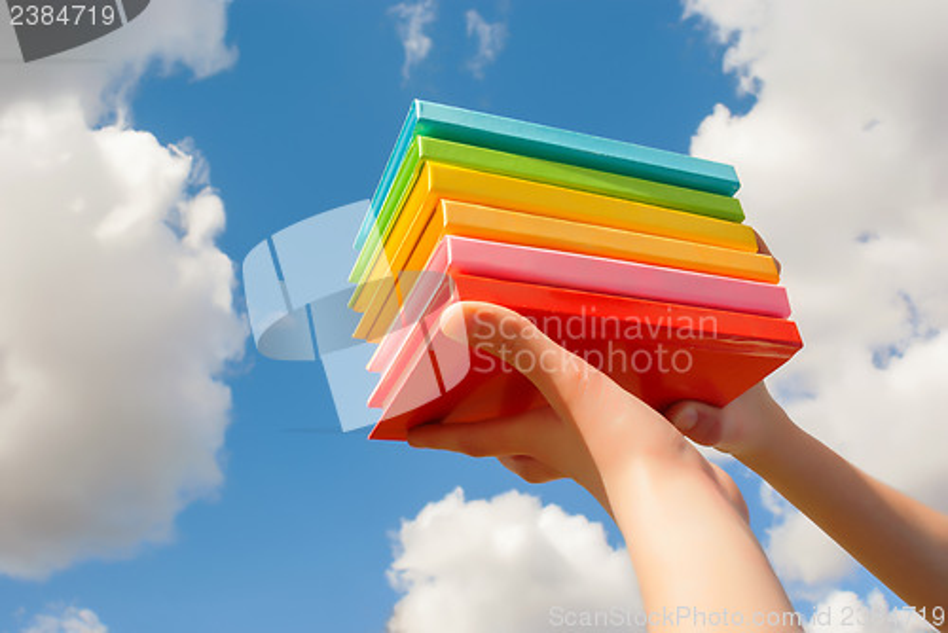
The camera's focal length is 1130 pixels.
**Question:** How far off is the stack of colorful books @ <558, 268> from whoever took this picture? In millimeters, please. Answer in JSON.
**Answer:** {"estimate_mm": 548}

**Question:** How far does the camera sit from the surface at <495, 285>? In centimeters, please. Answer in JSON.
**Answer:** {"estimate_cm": 52.6}

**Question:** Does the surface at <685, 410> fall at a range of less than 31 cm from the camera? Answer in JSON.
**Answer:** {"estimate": false}

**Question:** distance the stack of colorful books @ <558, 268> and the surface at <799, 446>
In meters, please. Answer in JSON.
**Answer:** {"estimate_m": 0.189}

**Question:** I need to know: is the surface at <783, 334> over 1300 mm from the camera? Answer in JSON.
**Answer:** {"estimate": false}

